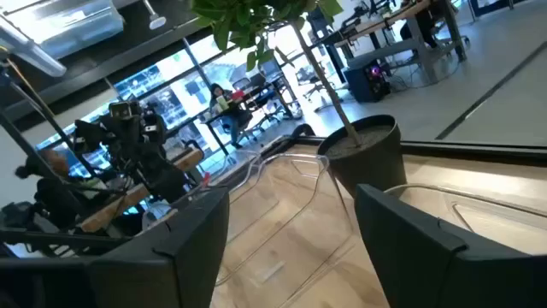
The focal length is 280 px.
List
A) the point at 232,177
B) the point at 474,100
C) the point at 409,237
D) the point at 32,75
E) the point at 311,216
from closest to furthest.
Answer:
the point at 409,237 < the point at 311,216 < the point at 232,177 < the point at 474,100 < the point at 32,75

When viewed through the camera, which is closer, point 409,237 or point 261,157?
point 409,237

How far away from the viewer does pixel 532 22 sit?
125.34 inches

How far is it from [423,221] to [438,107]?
9.555 ft

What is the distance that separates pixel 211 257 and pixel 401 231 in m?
0.055

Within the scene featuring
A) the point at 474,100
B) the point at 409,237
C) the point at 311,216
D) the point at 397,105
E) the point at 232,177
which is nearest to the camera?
the point at 409,237

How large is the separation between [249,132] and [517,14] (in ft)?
13.449

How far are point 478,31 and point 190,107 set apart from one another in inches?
177.13

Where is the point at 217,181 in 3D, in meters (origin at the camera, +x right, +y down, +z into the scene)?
(-0.156, 0.086, 0.799)

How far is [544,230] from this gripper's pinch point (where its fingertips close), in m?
0.278

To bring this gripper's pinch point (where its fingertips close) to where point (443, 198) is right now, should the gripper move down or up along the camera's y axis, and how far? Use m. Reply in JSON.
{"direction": "down", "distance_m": 0.039}

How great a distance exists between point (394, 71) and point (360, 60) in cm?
48.4

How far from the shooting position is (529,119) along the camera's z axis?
5.732ft

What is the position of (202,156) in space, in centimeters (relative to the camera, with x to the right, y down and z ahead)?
(-44.7, 2.7, 177.9)

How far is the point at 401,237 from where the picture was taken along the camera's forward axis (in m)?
0.075

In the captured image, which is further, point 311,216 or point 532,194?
point 311,216

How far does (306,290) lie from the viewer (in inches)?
12.91

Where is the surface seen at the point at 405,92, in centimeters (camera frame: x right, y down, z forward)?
(159.2, -70.3, 330.1)

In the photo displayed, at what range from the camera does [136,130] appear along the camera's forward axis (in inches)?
21.66

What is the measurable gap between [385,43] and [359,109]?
0.930m

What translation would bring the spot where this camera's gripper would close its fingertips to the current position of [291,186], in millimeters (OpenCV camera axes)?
(32, 56, 488)

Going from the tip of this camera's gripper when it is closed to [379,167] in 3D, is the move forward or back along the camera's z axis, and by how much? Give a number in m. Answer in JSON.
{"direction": "forward", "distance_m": 0.249}

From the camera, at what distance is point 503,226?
0.888 ft

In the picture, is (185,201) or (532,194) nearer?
(532,194)

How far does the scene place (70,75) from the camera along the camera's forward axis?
13.349 ft

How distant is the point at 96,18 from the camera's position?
3.577 meters

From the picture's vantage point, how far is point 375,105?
346.3 cm
